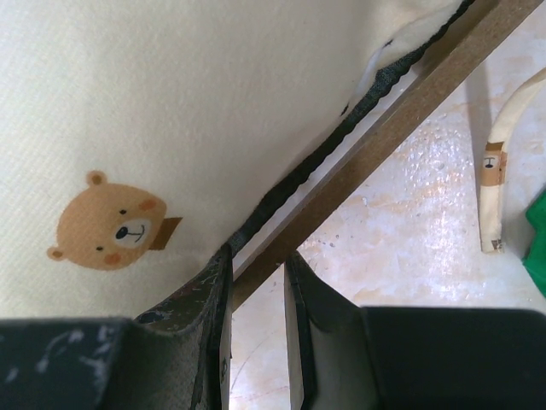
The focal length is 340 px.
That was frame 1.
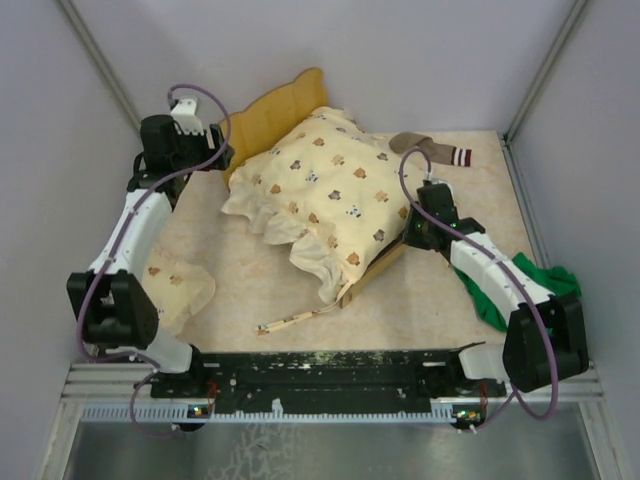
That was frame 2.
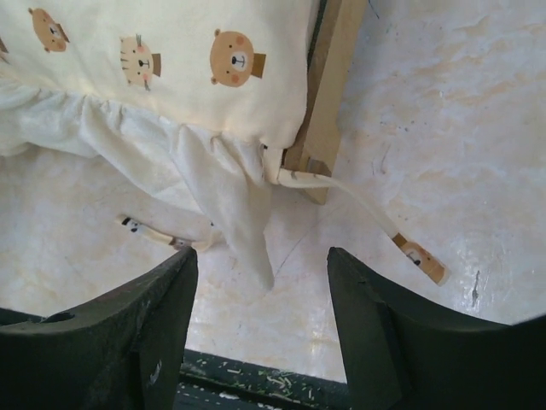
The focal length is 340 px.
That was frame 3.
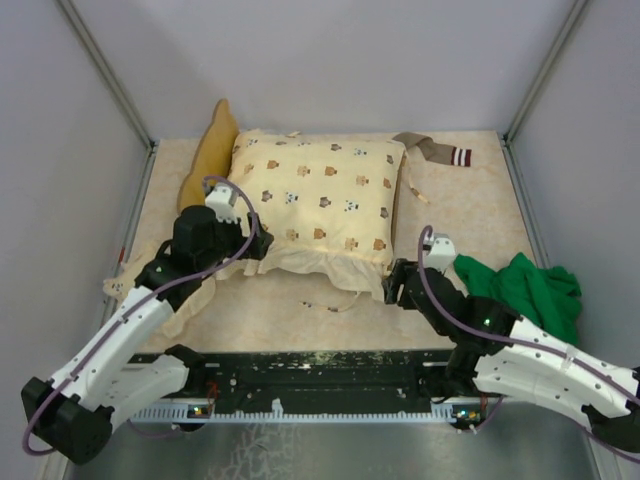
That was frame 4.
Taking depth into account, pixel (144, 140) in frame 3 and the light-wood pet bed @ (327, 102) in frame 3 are 5 inches apart.
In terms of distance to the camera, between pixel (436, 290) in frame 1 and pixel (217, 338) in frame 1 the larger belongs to pixel (436, 290) in frame 1.
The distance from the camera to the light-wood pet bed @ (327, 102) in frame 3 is 9 inches.
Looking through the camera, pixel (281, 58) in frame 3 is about 7 inches away.
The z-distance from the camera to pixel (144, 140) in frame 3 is 9 inches.
